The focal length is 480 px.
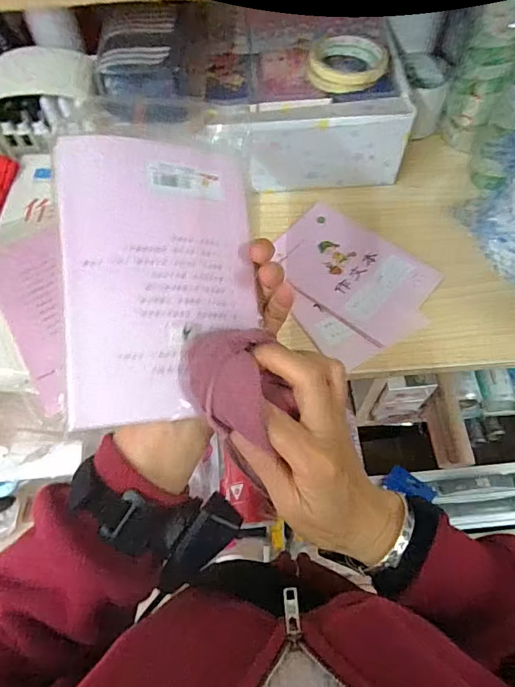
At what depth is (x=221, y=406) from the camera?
27.4cm

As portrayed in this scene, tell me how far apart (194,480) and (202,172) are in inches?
17.93

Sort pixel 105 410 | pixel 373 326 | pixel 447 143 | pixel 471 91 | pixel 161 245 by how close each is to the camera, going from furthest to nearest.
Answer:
pixel 447 143 → pixel 471 91 → pixel 373 326 → pixel 161 245 → pixel 105 410

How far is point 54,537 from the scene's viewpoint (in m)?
0.294

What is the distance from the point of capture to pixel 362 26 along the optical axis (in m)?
0.636

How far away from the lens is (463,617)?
31.3cm

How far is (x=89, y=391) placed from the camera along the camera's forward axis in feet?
0.881

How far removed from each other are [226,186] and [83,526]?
24.6cm

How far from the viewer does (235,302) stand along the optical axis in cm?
32.0

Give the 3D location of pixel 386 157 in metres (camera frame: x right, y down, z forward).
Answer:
(0.164, -0.235, 0.601)

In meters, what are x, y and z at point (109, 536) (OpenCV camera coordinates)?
(-0.090, 0.117, 0.290)

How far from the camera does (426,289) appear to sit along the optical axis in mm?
550

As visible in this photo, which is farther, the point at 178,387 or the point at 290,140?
the point at 290,140

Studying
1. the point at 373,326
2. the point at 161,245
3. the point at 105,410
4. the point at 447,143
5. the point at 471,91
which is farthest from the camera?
the point at 447,143

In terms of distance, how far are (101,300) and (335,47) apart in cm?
51.5

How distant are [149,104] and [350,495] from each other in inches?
18.18

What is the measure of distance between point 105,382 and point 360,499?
6.76 inches

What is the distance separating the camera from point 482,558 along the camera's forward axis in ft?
1.045

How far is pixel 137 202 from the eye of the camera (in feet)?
0.986

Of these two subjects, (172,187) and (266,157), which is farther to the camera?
(266,157)

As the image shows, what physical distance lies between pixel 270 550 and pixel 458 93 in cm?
60.4

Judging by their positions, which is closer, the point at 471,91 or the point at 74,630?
the point at 74,630

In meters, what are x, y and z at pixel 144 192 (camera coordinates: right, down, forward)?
(-0.072, -0.097, 0.304)
